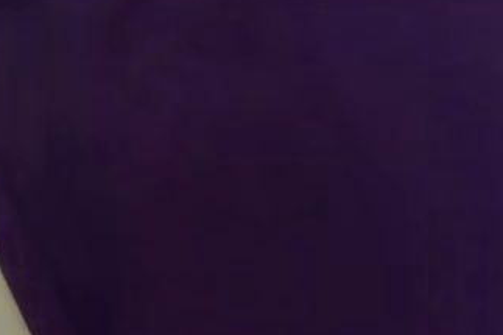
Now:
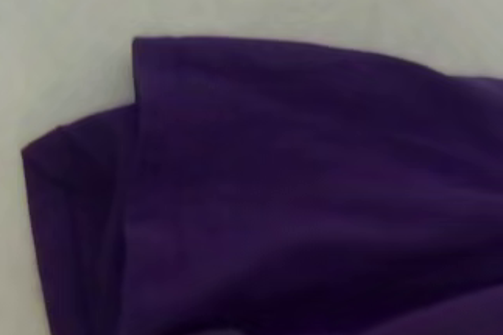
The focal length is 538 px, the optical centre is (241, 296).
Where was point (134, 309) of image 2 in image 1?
out of view
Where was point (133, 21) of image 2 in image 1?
out of view
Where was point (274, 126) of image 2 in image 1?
out of view
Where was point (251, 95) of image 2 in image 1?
out of view
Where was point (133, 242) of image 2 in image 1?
out of view
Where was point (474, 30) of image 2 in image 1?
out of view
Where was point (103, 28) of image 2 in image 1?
out of view
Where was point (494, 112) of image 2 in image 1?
out of view
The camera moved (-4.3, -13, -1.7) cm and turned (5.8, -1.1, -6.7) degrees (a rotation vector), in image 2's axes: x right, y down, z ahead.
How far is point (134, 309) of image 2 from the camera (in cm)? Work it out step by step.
Same point in image 1: out of view, so can't triangulate
Estimated depth ≈ 19.2 cm
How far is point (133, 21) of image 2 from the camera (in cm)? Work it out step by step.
Same point in image 1: out of view, so can't triangulate
Estimated depth ≈ 20.2 cm
